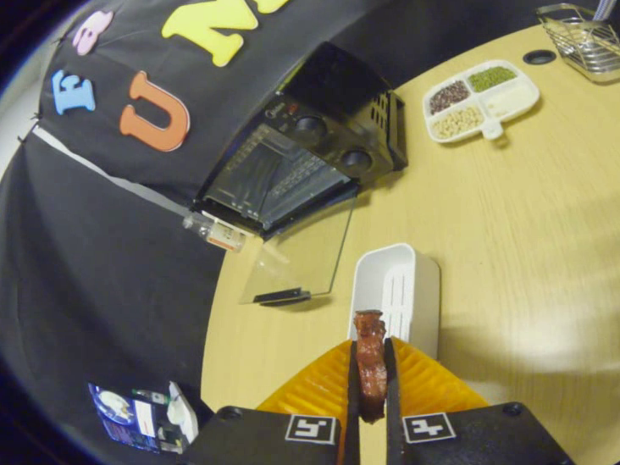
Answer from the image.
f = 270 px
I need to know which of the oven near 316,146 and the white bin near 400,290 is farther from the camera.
Probably the oven.
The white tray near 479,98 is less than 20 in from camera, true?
yes
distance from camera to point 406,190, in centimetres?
32.7 cm.
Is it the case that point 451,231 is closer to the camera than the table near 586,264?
no
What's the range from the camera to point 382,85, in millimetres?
Looks like 397 mm.
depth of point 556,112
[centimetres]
That's 17.1 cm.
